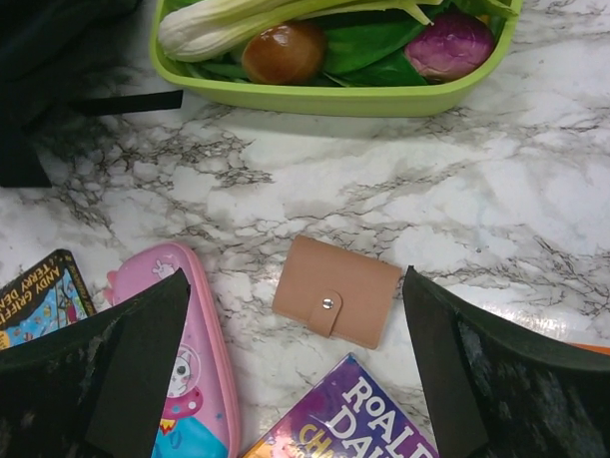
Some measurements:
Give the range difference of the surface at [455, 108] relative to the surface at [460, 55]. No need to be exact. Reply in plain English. About 9 cm further away.
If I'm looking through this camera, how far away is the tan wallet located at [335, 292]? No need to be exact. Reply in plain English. 35 cm, roughly.
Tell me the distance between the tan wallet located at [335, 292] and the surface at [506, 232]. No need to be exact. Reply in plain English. Looks like 16 cm.
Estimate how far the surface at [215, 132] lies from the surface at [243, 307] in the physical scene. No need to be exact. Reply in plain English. roughly 21 cm
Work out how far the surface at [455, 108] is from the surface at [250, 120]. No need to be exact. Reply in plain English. roughly 22 cm
